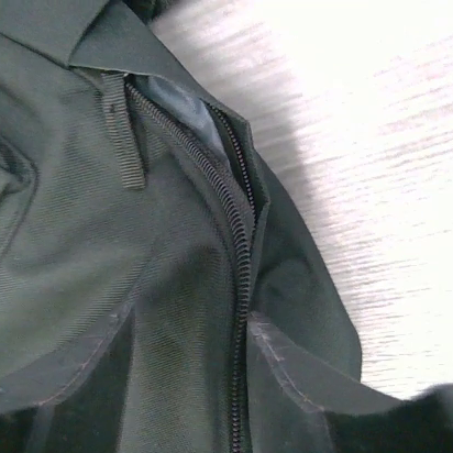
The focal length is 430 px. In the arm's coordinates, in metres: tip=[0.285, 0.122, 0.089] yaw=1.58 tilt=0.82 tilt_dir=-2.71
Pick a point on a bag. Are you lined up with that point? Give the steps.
Bag: pixel (98, 330)
Spot straight below the gripper: (215, 299)
Offset right in the image ≈ -0.007 m
Offset up in the image ≈ 0.005 m, ignoring height (the point only appears below the landing spot because of the viewpoint)
Image right, in the arm's axes = (cos(yaw), sin(yaw)) = (cos(1.58), sin(1.58)) = (-0.009, 1.000)
Image up, in the arm's axes = (-sin(yaw), cos(yaw)) = (-1.000, -0.009)
Move = offset right × image right + offset up × image up = -0.007 × (-0.009, 1.000) + 0.005 × (-1.000, -0.009) = (-0.005, -0.007) m
Goal = tip + move = (0.285, 0.122) + (-0.005, -0.007) = (0.280, 0.115) m
Length of the move = √((-0.005)² + (-0.007)²) = 0.009 m
Lined up (within 0.02 m)? 0.009 < 0.02, so yes
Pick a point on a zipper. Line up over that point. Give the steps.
Zipper: pixel (216, 175)
Spot straight below the gripper: (215, 299)
Offset right in the image ≈ 0.001 m
Offset up in the image ≈ 0.049 m
Image right, in the arm's axes = (cos(yaw), sin(yaw)) = (cos(1.58), sin(1.58)) = (-0.009, 1.000)
Image up, in the arm's axes = (-sin(yaw), cos(yaw)) = (-1.000, -0.009)
Move = offset right × image right + offset up × image up = 0.001 × (-0.009, 1.000) + 0.049 × (-1.000, -0.009) = (-0.049, 0.001) m
Goal = tip + move = (0.285, 0.122) + (-0.049, 0.001) = (0.236, 0.123) m
Length of the move = √((-0.049)² + 0.001²) = 0.049 m
Already lined up (within 0.02 m)? 0.049 ≥ 0.02, so no
